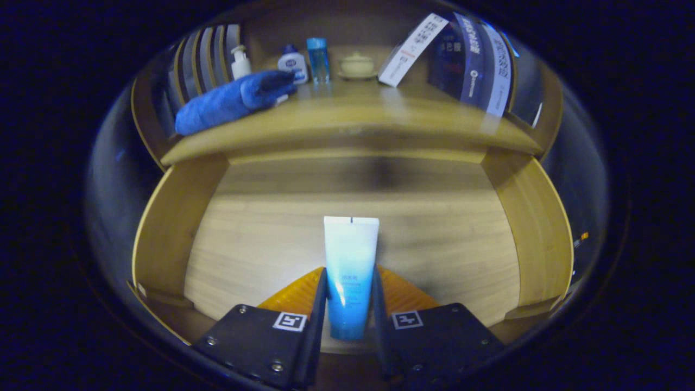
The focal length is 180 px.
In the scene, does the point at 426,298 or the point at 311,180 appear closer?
the point at 426,298

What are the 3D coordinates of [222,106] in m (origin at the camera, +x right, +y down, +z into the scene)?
(-0.151, -0.130, 0.135)

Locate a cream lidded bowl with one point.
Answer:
(356, 66)

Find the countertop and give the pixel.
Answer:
(358, 117)

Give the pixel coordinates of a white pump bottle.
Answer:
[239,61]

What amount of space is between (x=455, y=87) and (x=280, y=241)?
37.5cm

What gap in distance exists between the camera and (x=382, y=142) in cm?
25.4

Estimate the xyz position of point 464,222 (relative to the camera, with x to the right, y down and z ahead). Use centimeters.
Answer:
(14.7, 2.9, 19.7)

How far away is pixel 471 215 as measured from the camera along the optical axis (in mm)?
202

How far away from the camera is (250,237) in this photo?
19.7 centimetres

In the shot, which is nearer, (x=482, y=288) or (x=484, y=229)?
(x=482, y=288)

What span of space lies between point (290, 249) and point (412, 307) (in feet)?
0.503

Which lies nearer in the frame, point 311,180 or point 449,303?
point 449,303

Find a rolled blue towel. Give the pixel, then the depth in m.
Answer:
[231, 101], 0.134 m

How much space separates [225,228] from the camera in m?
0.202

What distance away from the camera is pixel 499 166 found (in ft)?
0.682

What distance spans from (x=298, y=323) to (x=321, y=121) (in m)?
0.163

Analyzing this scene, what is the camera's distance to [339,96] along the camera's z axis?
192 mm

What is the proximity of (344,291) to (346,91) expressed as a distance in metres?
0.279

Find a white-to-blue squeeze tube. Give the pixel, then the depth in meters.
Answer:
(349, 260), 0.124 meters

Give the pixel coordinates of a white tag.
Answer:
[412, 49]

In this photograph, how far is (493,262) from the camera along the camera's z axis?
0.521 feet

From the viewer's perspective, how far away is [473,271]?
0.511 ft
